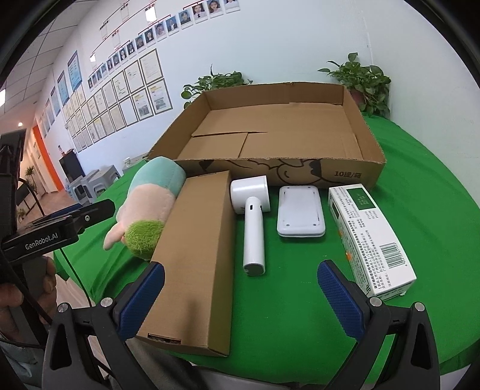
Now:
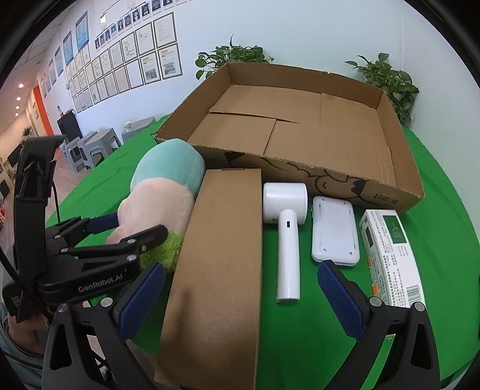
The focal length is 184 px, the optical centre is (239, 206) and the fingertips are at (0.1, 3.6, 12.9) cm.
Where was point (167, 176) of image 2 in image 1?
[153, 182]
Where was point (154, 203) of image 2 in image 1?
[141, 201]
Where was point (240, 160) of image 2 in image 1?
[212, 166]
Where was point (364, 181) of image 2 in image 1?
[317, 160]
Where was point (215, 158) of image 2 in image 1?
[193, 169]
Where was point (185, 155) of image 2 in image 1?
[167, 167]
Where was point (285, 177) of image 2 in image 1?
[250, 173]
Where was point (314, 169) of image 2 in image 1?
[271, 160]
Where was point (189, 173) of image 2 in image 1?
[170, 179]
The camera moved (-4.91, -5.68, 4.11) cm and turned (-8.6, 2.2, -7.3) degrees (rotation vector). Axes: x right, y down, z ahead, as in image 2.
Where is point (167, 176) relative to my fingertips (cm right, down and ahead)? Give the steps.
Match in image 1: (153, 182)
Lens distortion: small
Without the rotation = (153, 182) rotated by (8.6, -2.2, 7.3) degrees = (147, 140)
Parallax in y = 140 - 176 = -36 px
Pixels from centre = 140 - 206 = -66 px
Depth = (focal length * move down - pixels from centre * move ahead) / parallax = (184 * (-5.68) - (-66) * 4.11) / (-36) = (-1045.12 - (-271.26)) / (-36) = -773.86 / (-36) = 21.5 cm
Right of the camera ~ -9.0 cm
Down from the camera ~ -3.8 cm
From the fingertips = (right, down, depth) - fingertips = (-9.0, -3.8, 21.5) - (0.1, 3.6, 12.9) = (-9.1, -7.4, 8.6) cm
Is that point where the fingertips would close? no
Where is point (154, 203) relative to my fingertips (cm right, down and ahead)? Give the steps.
Match in image 1: (141, 201)
Lens distortion: significant, but it mostly cancels in the depth
Without the rotation = (141, 201) rotated by (8.6, -2.2, 7.3) degrees = (133, 159)
Parallax in y = 159 - 203 = -44 px
Pixels from centre = 159 - 206 = -47 px
Depth = (focal length * move down - pixels from centre * move ahead) / parallax = (184 * (-5.68) - (-47) * 4.11) / (-44) = (-1045.12 - (-193.17)) / (-44) = -851.95 / (-44) = 19.4 cm
Right of the camera ~ -9.8 cm
Down from the camera ~ -0.4 cm
From the fingertips = (right, down, depth) - fingertips = (-9.8, -0.4, 19.4) - (0.1, 3.6, 12.9) = (-9.9, -4.0, 6.5) cm
Is that point where the fingertips would close? no
